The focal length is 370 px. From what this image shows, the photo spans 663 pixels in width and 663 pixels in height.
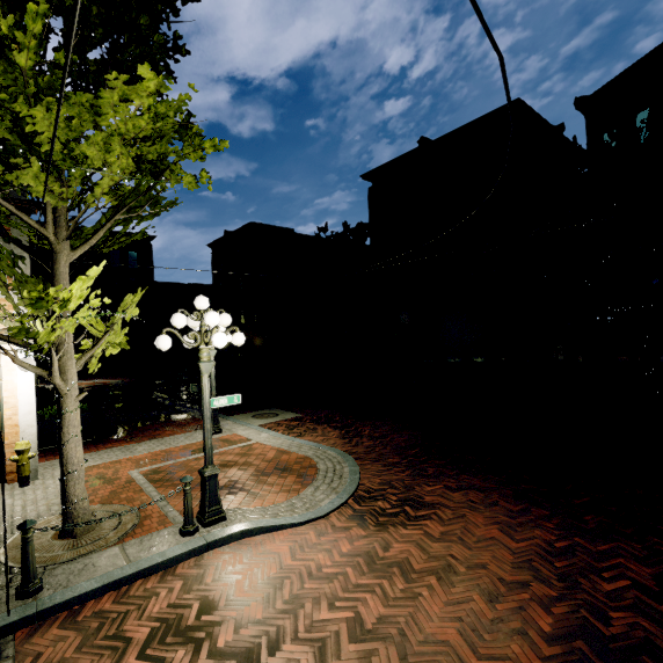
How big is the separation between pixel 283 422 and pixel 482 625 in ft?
32.4

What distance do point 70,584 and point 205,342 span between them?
352 centimetres

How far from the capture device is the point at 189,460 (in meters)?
9.11

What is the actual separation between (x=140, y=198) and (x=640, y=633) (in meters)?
8.54

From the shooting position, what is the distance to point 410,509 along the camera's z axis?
6551 mm

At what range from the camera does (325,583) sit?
4650mm

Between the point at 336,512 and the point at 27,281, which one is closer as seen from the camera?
the point at 27,281

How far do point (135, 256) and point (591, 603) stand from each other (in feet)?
152

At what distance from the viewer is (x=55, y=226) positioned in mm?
5710

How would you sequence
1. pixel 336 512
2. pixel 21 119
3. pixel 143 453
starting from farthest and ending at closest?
1. pixel 143 453
2. pixel 336 512
3. pixel 21 119

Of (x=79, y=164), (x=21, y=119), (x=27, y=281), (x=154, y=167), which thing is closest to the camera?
(x=21, y=119)

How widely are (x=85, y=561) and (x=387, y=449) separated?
6897 mm

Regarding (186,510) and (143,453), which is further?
(143,453)

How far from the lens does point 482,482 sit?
7599 millimetres

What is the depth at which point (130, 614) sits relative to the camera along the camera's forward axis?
4.18 metres

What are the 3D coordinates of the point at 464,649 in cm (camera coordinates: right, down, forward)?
(128, 310, 365)

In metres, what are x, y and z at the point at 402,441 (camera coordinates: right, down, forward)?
(1.99, 3.10, 10.55)

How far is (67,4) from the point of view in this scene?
4838 millimetres

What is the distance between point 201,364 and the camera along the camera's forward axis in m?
5.89

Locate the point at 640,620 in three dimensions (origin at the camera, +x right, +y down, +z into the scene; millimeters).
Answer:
(3217, 3023, 3973)

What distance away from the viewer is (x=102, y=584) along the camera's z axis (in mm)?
4516

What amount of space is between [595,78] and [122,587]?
9976 centimetres

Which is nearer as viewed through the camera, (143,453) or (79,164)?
(79,164)
